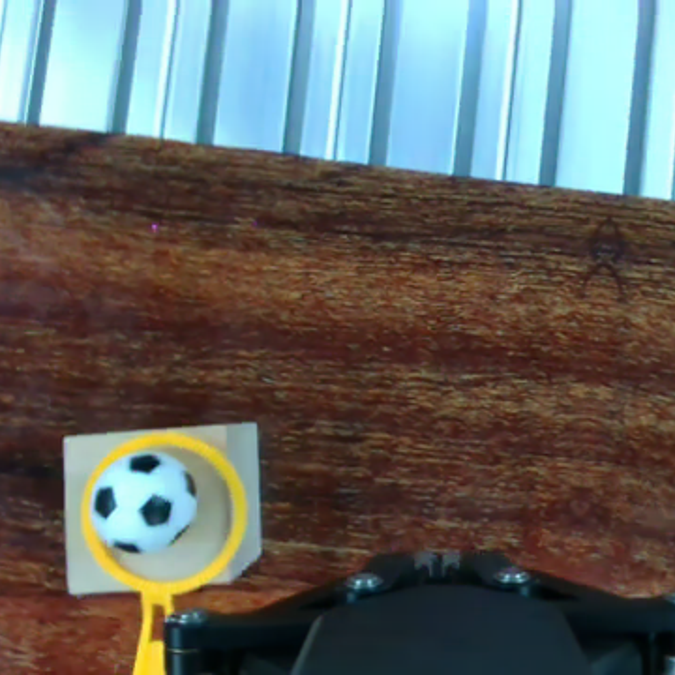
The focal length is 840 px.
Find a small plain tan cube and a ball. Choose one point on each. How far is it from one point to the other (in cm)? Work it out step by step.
Small plain tan cube: at (164, 565), depth: about 31.8 cm
Ball: at (143, 499), depth: about 29.0 cm
Gap across the image: about 3.0 cm
Depth gap = 31.8 - 29.0 = 2.8 cm
Total distance = sqrt(gap across the image^2 + depth gap^2) = sqrt(3.0^2 + 2.8^2) = 4.1 cm
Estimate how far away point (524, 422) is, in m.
0.384
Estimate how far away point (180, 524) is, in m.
0.296
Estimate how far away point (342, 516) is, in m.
0.381
